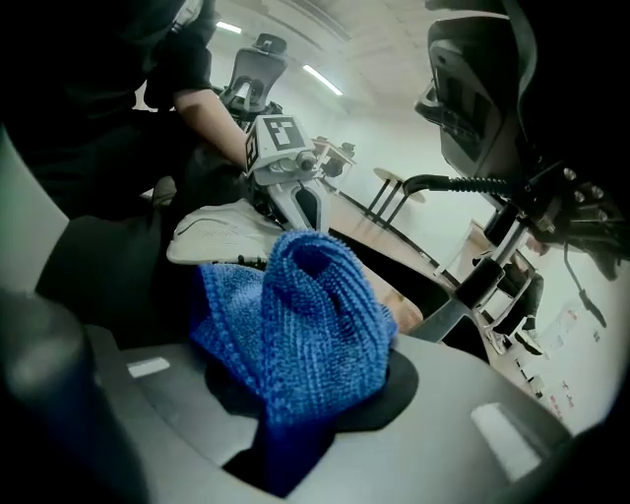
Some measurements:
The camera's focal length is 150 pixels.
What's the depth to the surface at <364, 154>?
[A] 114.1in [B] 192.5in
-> A
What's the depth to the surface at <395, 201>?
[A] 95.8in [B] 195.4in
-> A
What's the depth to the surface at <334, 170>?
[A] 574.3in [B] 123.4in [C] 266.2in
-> B
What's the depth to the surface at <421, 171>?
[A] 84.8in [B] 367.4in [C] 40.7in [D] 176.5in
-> A
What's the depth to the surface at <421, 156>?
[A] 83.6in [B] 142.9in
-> A
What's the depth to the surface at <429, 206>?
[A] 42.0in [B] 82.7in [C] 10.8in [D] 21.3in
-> B
